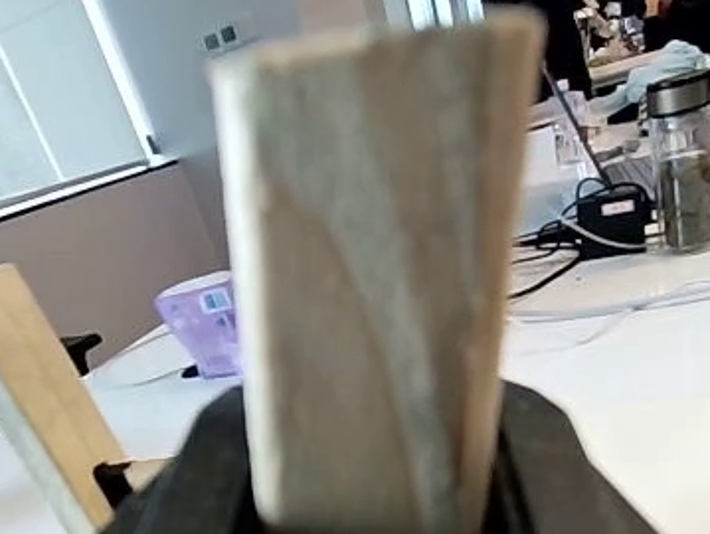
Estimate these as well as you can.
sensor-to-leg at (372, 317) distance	5.5 cm.
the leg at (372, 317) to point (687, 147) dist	70.9 cm.
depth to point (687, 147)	65.9 cm.
